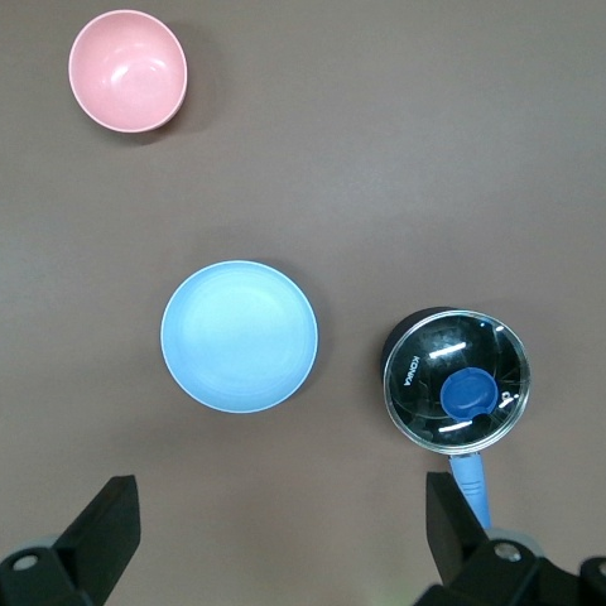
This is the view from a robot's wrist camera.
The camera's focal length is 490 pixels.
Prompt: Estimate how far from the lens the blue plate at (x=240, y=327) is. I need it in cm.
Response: Approx. 64.9 cm.

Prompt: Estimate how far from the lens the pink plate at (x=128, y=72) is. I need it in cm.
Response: Approx. 60.7 cm.

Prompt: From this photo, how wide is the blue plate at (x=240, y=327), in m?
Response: Approx. 0.200 m.

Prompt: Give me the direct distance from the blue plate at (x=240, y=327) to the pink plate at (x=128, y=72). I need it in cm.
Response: Approx. 35.1 cm.

